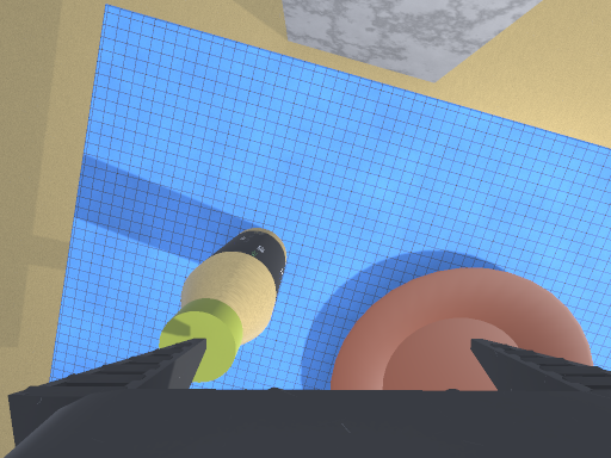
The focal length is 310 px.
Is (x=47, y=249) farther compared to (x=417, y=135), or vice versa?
(x=47, y=249)

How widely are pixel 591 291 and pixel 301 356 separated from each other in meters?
0.26

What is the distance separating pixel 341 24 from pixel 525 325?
89.0 cm

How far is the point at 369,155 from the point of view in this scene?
246 mm

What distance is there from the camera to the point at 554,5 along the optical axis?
1032 millimetres

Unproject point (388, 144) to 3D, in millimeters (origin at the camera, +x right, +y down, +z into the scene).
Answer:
(66, -67, 245)

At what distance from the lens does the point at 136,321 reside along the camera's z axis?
0.27m

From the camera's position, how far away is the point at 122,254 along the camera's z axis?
262mm

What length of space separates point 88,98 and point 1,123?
0.34 m

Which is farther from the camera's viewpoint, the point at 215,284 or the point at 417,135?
the point at 417,135

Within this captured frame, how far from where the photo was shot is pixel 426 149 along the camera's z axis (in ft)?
0.81

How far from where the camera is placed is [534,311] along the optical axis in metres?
0.25

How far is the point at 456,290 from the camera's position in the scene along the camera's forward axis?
0.824 feet

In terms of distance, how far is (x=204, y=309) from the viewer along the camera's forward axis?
119 millimetres

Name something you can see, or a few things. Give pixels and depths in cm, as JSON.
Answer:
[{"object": "bottle", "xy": [229, 299], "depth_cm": 13.6}, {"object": "plate", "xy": [443, 328], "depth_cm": 26.5}]

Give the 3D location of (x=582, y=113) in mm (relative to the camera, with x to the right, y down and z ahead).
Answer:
(982, -408, 1086)

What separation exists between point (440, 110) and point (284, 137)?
12.4 cm

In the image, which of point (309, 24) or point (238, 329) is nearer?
point (238, 329)
